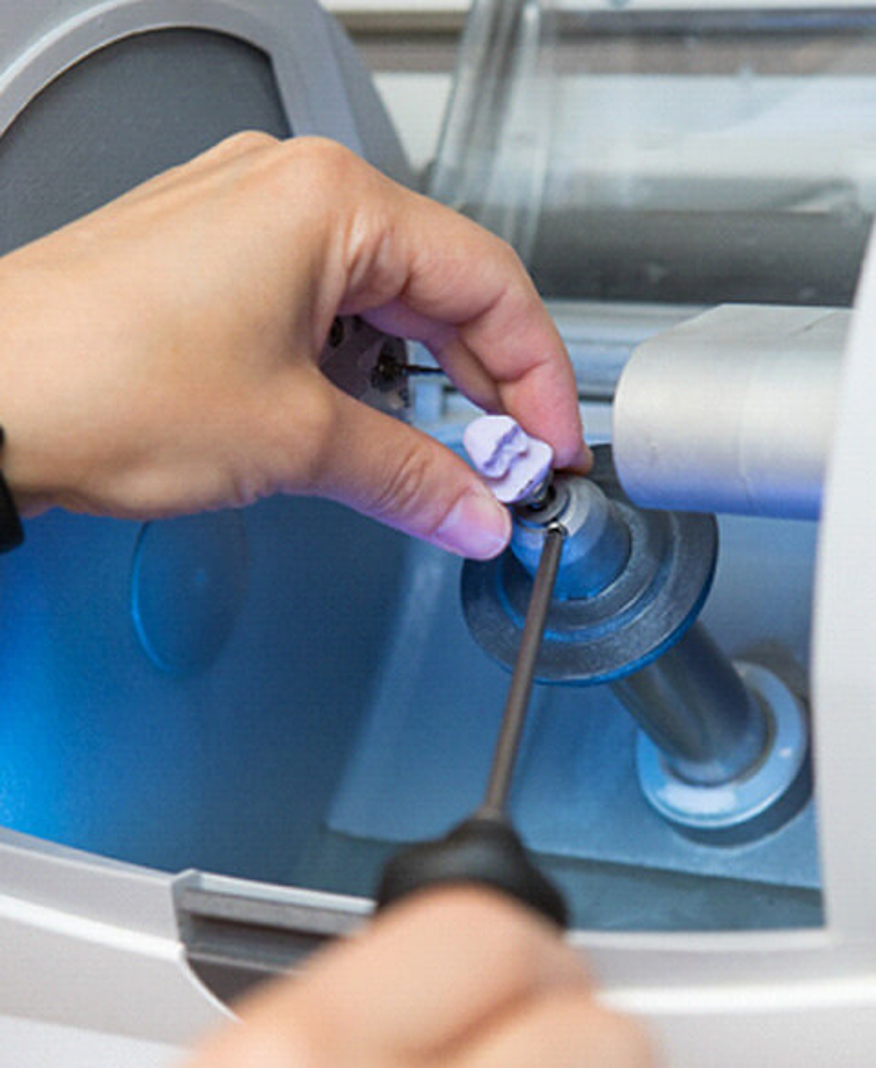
Tell me how far into the scene the purple ceramic block sits, measured from the camera. In cm, please. Leave out the unit.
Answer:
52.7
Quick sanity check: the gray cylindrical housing more than 110 cm out from the camera?
Answer:
No
What distance is point (450, 853) from the camera at? In cm, please. Leave out the unit.
Answer:
39.4
Give me the depth of point (458, 494). In cm, please. Leave out the unit.
Answer:
53.6
